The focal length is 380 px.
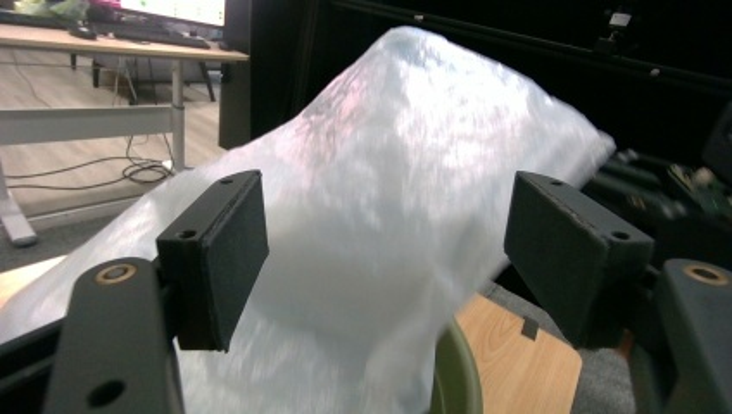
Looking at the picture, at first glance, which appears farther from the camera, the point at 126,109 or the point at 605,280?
the point at 126,109

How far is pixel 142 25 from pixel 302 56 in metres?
0.720

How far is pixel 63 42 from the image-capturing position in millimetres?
1190

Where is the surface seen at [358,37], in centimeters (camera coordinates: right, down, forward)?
(-3.0, -67.0, 147.2)

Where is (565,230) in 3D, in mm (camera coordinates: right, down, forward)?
(47, 5, 87)

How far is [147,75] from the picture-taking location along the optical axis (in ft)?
9.538

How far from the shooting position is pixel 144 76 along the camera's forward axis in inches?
114.31

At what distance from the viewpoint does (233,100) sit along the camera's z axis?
81.50 inches

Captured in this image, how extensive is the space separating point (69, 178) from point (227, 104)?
2.823 ft

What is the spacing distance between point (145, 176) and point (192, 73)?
1.798 meters

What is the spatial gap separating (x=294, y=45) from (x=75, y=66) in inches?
126.04

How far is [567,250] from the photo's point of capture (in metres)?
0.086

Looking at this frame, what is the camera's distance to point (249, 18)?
5.432ft

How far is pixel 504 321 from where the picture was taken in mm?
558

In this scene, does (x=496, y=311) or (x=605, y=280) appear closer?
(x=605, y=280)

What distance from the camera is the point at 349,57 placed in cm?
152.9

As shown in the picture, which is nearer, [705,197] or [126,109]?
[705,197]
